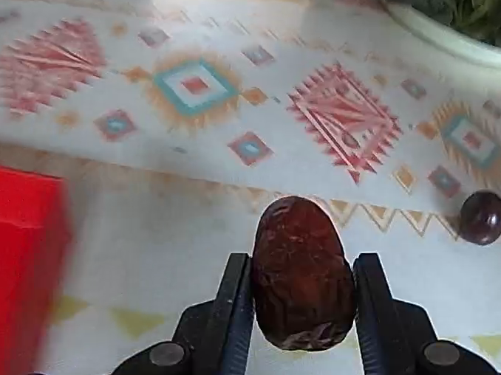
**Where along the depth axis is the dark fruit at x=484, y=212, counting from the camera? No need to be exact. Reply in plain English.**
Seen from the camera, the dark fruit at x=484, y=212 lies at a depth of 216 millimeters.

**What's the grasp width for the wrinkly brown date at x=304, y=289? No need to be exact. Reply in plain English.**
From the image, the width of the wrinkly brown date at x=304, y=289 is estimated at 24 millimeters.

